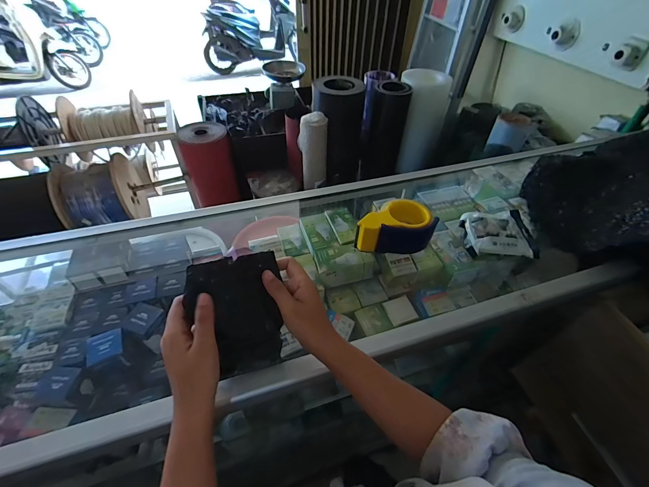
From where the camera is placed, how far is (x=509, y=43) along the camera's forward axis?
1.670 m

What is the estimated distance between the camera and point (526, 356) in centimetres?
73.0

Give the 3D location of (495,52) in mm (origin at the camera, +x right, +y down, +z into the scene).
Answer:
(992, -1112, 1759)

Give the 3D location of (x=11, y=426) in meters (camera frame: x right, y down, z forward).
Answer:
(-0.486, 0.285, 0.470)

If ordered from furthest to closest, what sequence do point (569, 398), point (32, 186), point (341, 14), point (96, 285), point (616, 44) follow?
1. point (341, 14)
2. point (32, 186)
3. point (616, 44)
4. point (569, 398)
5. point (96, 285)

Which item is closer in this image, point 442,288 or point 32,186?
point 442,288

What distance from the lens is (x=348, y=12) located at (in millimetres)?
2189

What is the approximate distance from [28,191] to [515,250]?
1944mm

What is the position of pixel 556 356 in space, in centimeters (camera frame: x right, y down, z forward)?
(50.2, 24.6, 65.6)

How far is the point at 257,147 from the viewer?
164.0cm

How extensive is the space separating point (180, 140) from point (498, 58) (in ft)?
5.968

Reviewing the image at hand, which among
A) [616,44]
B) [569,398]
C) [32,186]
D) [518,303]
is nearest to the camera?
[518,303]

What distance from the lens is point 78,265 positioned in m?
0.563

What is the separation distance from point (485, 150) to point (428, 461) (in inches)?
47.13

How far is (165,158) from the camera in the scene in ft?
6.298

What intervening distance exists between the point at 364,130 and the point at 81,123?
4.231 ft

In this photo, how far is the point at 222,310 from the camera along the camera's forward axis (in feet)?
1.071

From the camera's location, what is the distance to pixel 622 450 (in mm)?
586

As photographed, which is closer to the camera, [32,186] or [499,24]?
[32,186]

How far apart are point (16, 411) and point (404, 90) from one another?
1.596m

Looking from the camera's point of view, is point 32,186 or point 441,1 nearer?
point 32,186

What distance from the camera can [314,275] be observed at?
63.3 cm

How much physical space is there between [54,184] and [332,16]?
2.028 m
